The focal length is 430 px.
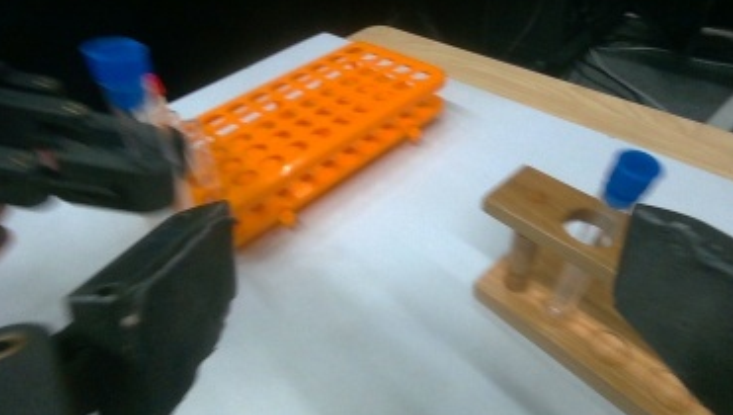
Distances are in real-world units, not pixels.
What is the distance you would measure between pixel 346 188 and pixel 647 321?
0.282 meters

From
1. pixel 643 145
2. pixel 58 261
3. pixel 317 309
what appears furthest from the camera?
pixel 643 145

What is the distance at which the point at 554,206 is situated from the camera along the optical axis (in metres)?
0.193

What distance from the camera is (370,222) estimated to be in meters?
0.320

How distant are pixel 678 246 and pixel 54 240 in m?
0.413

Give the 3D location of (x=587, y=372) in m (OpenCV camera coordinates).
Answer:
(0.111, 0.083, 0.212)

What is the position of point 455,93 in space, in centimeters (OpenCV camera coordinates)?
(9.1, -11.6, 43.3)

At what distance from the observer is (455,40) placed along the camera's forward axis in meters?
1.531

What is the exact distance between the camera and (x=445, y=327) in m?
0.251

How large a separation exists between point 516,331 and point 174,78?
42.38 inches

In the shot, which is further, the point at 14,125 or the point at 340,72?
the point at 340,72

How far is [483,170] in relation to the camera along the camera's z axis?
0.344 meters

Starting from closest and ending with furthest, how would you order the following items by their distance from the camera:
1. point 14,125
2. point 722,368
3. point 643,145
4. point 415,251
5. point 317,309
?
point 722,368 < point 14,125 < point 317,309 < point 415,251 < point 643,145

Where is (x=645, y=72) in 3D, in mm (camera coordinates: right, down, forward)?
(1064, -516, 1582)

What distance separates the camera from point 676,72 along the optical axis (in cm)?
155.4

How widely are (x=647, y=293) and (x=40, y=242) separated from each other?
414 mm

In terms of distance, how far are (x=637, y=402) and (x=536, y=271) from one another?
0.263 feet

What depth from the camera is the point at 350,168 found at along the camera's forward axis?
0.342 m

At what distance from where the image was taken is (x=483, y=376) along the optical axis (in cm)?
22.8

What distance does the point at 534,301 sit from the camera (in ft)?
0.782

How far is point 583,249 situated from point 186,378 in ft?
0.518

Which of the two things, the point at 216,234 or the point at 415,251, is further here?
the point at 415,251

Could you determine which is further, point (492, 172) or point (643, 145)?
point (643, 145)
